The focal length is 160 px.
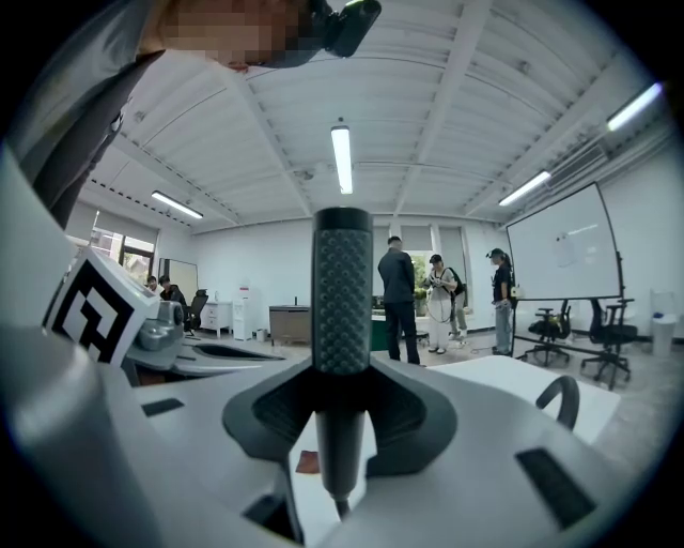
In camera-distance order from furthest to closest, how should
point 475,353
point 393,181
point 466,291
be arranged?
point 466,291 > point 393,181 > point 475,353

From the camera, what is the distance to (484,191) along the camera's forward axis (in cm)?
232.1

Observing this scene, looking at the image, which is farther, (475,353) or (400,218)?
(400,218)

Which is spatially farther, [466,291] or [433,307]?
[466,291]

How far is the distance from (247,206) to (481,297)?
5.557m

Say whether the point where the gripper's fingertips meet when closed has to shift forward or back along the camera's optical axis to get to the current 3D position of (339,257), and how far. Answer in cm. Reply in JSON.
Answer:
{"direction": "back", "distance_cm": 3.4}

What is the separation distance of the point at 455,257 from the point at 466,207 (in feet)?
3.868

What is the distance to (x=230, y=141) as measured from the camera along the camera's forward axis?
4.836 ft

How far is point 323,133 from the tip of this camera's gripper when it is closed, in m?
2.338

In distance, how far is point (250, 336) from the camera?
3.019 metres

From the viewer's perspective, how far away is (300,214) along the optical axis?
3.331m

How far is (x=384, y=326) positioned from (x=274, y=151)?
2962 mm

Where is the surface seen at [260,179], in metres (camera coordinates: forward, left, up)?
(2.308, 1.404, 1.610)

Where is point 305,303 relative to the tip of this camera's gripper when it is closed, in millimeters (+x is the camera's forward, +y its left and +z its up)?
(3211, 807, -541)

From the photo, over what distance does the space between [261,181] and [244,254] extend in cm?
182.1

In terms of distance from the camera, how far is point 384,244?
3.561m

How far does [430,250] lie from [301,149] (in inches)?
124.90

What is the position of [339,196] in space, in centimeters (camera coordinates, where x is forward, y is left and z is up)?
(301.7, 9.1, 156.0)

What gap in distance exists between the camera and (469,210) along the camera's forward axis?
2.884 m

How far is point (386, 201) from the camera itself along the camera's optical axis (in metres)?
3.186

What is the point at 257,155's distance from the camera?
180.8 cm

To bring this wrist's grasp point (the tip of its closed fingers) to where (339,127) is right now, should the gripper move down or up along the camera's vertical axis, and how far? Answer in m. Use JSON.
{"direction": "up", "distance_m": 1.512}

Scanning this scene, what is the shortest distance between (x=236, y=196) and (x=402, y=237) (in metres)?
3.583

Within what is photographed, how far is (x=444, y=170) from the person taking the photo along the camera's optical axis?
211.1 cm

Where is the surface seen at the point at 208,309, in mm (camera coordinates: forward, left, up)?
(2902, 2954, -759)

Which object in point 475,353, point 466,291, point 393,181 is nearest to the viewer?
point 475,353
